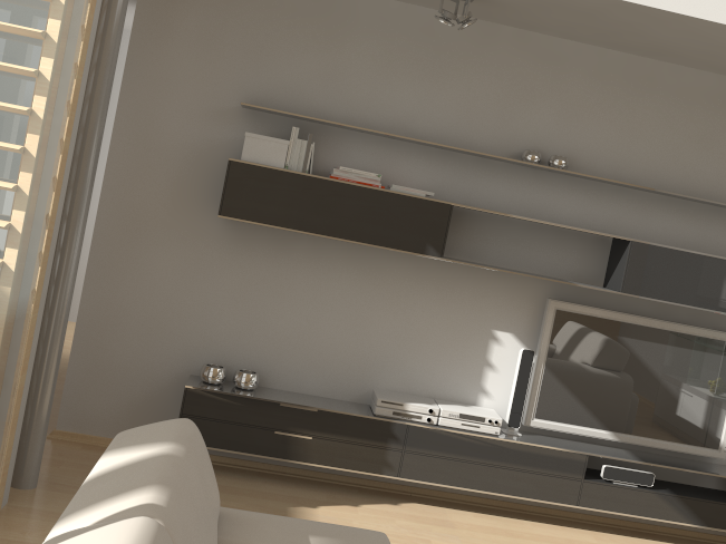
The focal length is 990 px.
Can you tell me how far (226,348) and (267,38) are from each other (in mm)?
1711

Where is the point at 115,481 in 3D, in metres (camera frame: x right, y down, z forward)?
(-0.57, 0.48, 2.34)

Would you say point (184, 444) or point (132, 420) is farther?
point (132, 420)

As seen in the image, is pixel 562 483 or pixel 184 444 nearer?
pixel 184 444

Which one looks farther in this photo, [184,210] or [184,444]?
[184,210]

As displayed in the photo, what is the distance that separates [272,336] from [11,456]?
1.63 metres

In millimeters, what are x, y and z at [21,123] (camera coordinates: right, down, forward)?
(-1155, -506, 3403)

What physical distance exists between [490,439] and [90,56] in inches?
111

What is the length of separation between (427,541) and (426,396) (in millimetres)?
955

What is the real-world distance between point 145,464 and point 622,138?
3928 mm

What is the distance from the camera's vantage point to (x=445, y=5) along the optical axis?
527 cm

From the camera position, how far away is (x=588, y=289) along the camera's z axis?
18.5 feet

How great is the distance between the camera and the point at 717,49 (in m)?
4.99

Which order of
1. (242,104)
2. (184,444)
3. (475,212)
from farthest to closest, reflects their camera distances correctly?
(475,212)
(242,104)
(184,444)

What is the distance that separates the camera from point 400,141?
5.48 metres

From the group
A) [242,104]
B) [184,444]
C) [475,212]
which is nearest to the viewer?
[184,444]

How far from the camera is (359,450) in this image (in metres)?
5.30

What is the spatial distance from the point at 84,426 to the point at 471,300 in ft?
7.31

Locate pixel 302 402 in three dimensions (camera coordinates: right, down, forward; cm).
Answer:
(-32, 70, 531)

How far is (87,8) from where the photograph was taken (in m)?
4.01

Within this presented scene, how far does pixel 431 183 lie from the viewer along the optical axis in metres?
5.52

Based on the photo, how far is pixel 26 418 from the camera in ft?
14.9

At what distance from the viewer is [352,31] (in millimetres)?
5414
